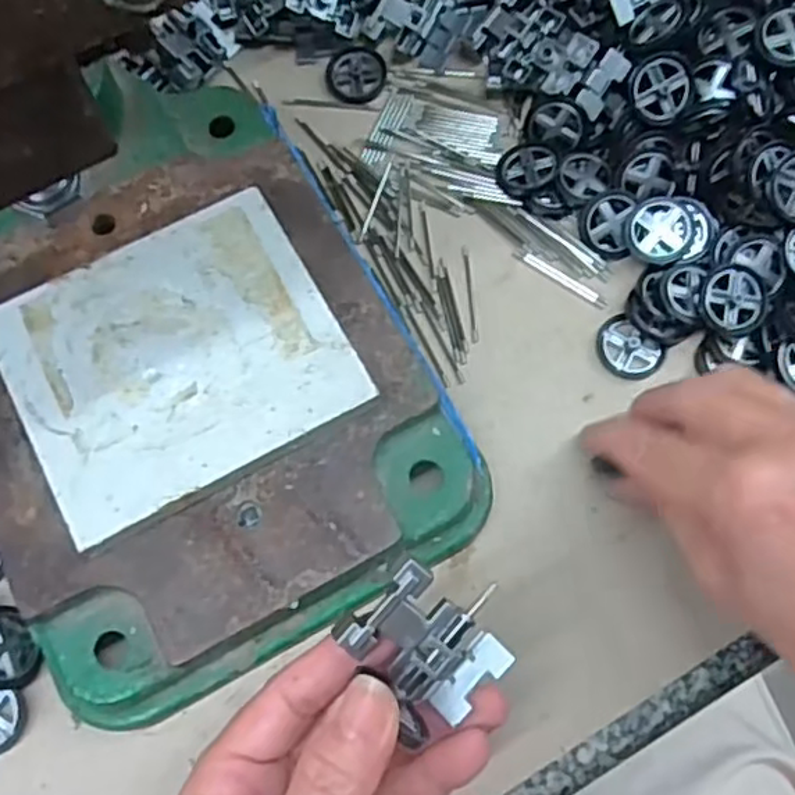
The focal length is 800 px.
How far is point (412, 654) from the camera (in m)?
0.222
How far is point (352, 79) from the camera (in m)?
0.367
